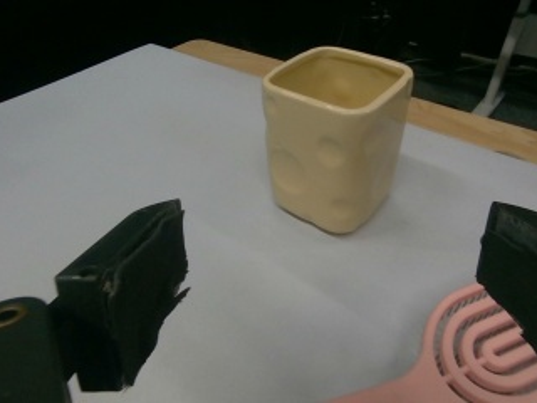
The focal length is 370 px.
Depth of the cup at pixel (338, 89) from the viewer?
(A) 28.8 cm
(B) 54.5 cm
(A) 28.8 cm
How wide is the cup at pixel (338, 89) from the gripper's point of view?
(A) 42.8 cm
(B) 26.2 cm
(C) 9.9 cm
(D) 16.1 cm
(C) 9.9 cm
